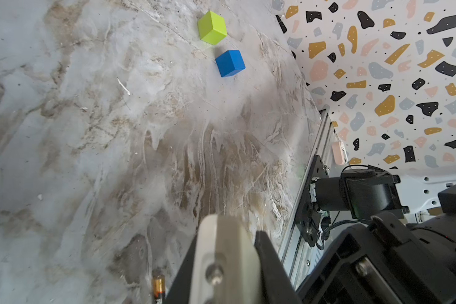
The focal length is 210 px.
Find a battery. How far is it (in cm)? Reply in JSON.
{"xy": [160, 279], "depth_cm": 19.3}
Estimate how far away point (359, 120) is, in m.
0.660
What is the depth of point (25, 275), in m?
0.138
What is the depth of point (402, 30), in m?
0.521
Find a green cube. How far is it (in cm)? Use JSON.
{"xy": [212, 23], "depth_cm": 30.2}
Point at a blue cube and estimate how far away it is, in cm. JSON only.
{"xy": [230, 63], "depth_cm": 31.9}
